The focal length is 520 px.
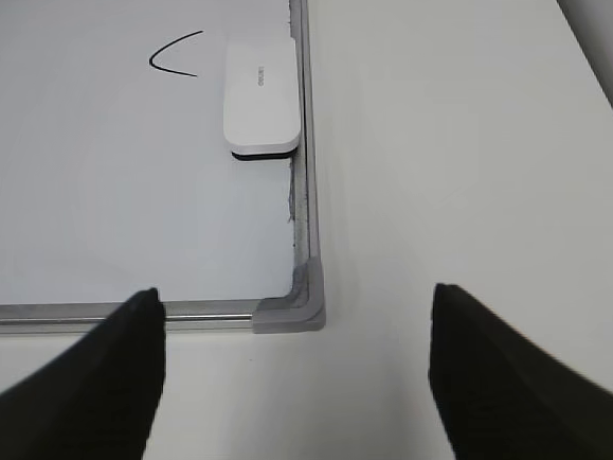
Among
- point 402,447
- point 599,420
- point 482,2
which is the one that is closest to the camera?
point 599,420

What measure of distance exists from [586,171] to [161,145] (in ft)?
1.122

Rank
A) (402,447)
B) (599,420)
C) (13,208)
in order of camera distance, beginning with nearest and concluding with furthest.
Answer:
(599,420), (402,447), (13,208)

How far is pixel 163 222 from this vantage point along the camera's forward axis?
0.385 m

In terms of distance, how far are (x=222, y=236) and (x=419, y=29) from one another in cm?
30.4

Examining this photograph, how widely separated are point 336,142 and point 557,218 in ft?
0.589

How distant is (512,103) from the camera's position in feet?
1.500

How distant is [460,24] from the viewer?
519 mm

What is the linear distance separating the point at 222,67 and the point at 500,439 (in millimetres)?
454

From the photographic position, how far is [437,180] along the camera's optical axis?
41.1 centimetres

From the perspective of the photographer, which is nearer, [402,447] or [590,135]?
[402,447]

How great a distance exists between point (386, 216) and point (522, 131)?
14.7 cm

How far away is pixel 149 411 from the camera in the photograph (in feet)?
0.361

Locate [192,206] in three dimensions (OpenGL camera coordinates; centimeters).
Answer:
(-8.7, 1.8, -39.3)

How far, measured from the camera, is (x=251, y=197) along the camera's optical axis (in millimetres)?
396

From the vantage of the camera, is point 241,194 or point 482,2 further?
point 482,2

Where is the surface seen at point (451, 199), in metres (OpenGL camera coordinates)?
(0.111, 0.023, -0.400)

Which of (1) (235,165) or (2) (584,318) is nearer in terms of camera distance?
(2) (584,318)

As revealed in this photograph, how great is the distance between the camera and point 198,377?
0.327 m

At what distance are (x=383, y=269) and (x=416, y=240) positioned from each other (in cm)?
3.6

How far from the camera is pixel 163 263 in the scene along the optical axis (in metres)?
0.365

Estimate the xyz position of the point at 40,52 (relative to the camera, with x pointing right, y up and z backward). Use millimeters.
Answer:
(-258, 172, -501)

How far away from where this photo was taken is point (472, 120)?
447 mm
